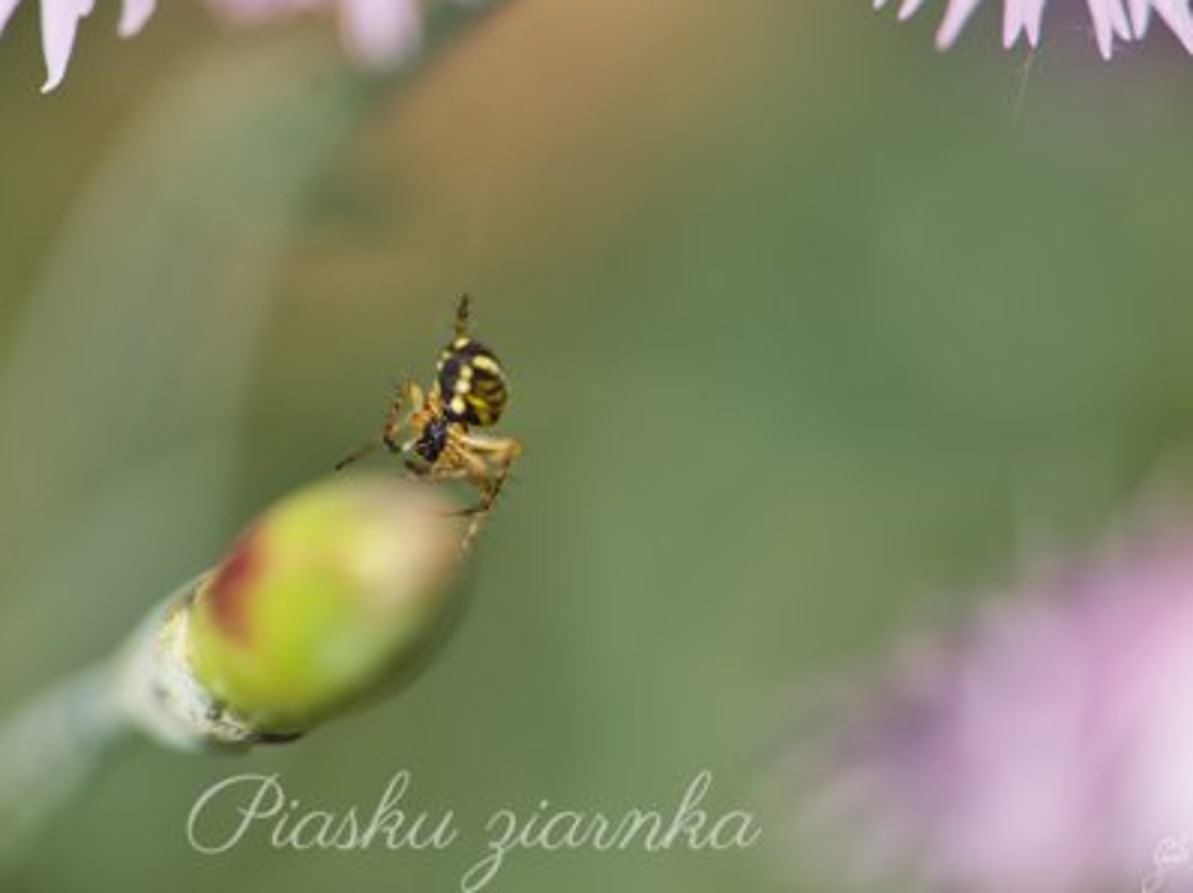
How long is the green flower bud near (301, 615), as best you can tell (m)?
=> Around 0.01m, longest side.
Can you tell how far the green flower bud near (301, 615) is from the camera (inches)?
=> That's 4in.
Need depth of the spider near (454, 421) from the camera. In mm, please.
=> It's 109mm away.
